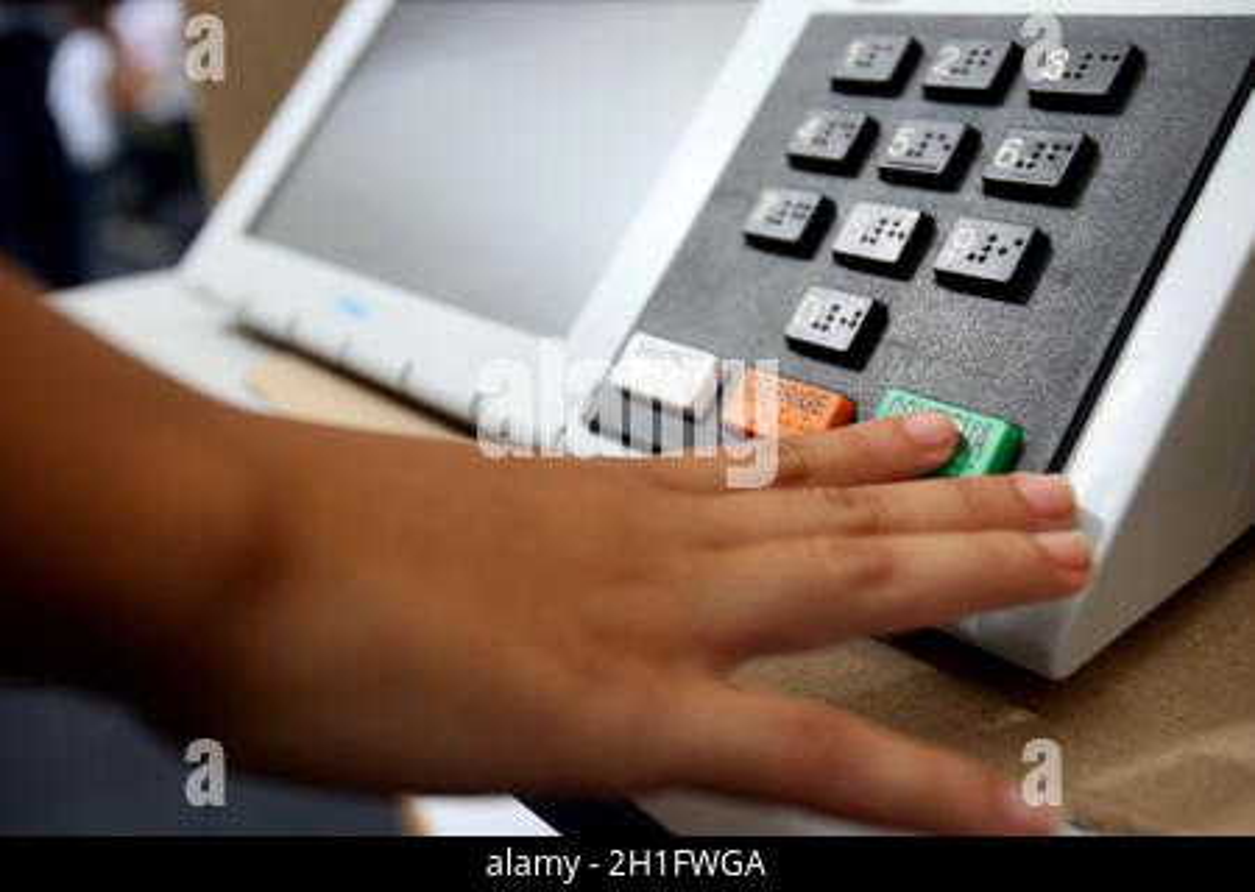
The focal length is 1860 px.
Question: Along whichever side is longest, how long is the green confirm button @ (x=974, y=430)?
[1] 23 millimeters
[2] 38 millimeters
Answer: 1

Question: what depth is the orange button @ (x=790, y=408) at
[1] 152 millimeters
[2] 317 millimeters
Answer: 2

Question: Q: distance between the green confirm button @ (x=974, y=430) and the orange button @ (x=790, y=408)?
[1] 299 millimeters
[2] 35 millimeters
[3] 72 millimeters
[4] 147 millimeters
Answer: 2

